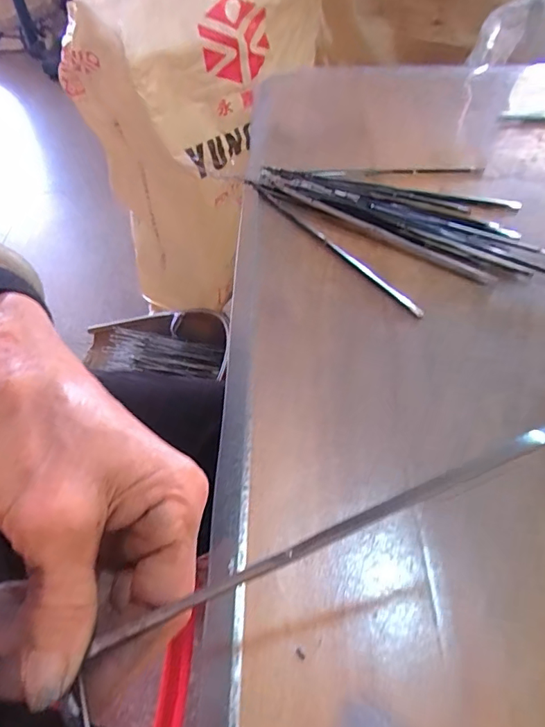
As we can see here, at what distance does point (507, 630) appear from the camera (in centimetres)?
19.8

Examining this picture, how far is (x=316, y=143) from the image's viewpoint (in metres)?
0.46

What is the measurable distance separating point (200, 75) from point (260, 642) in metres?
0.71

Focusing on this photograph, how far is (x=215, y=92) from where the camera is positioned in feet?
2.26

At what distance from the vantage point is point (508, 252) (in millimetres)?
338

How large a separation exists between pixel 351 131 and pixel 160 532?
0.45m

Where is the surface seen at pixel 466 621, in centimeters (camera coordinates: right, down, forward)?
(8.2, 10.8, 20.0)

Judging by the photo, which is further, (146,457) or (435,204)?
(435,204)

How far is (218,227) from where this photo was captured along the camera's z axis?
0.84 meters

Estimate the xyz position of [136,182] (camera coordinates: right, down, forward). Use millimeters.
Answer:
(-245, -325, 856)

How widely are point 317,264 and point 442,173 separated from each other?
154 mm

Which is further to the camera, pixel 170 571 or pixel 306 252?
pixel 306 252

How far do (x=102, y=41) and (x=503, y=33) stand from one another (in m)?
0.56

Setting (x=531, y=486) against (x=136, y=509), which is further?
(x=531, y=486)

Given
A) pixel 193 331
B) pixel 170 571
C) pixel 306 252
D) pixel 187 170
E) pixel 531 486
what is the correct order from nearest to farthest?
pixel 170 571 → pixel 531 486 → pixel 306 252 → pixel 187 170 → pixel 193 331

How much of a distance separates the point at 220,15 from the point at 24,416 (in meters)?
0.70

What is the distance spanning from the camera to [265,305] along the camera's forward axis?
32.0 cm

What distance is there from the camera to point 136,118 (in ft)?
2.30

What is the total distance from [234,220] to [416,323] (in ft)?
1.95

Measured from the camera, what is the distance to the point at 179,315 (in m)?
1.02

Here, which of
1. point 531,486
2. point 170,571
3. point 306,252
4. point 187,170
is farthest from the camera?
point 187,170

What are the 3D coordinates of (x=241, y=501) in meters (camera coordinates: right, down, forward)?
(-0.015, 0.068, 0.236)

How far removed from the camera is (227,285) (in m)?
0.96
